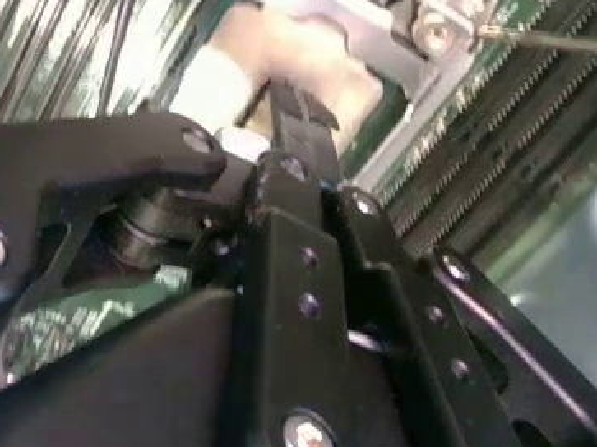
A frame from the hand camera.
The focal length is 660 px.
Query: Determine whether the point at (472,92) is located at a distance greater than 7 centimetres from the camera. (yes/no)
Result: yes
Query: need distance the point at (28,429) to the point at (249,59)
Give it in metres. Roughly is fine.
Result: I'd say 0.11 metres.
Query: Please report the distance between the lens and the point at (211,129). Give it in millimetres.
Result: 157 millimetres or so.
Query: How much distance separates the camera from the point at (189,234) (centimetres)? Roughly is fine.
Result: 11 centimetres or so.
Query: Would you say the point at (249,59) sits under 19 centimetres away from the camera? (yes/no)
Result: yes
